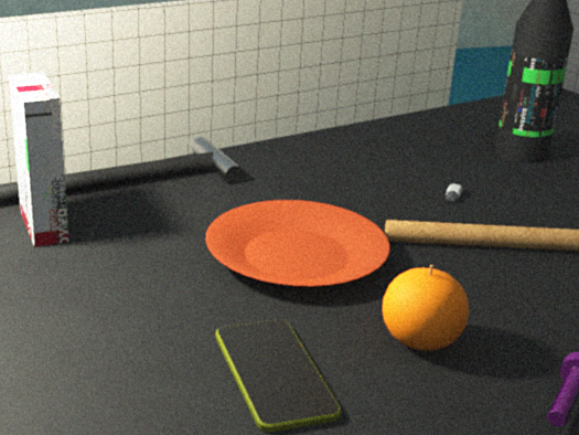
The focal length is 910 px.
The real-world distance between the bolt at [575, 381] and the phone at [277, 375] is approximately 0.26 metres.
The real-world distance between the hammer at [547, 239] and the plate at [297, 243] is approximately 0.29 metres.
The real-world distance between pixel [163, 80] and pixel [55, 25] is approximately 0.21 metres.
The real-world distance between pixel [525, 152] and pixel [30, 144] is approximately 0.70 metres.
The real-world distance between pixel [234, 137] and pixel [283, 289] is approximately 0.74 metres.
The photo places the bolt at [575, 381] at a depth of 0.80 metres.
